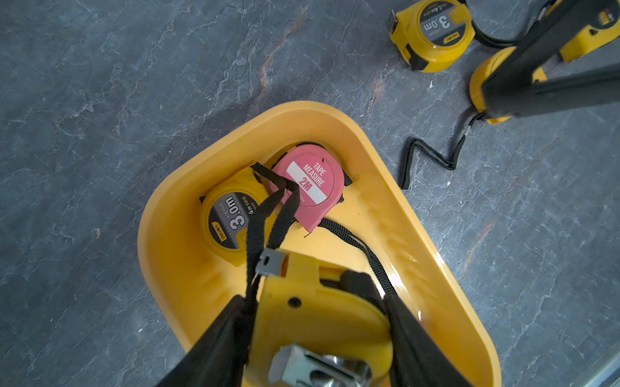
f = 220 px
Report the depth value at the pink tape measure at 312,188.
a) 836 mm b) 384 mm c) 177 mm
c

Of the spot at 163,364 and the spot at 402,346, which is a longer way from the camera?
a) the spot at 402,346 b) the spot at 163,364
b

Hey, which is nearer the camera, the spot at 561,102 or the spot at 260,168?
a) the spot at 561,102 b) the spot at 260,168
a

How far from the pink tape measure at 312,188 is the spot at 351,64?
a) 256 mm b) 126 mm c) 179 mm
b

Compare the depth of the spot at 174,218 and the spot at 351,64. Which is farther?
a) the spot at 351,64 b) the spot at 174,218
a

How far is the spot at 232,289 from me, looking through this camera?
a) 92 mm b) 189 mm
b

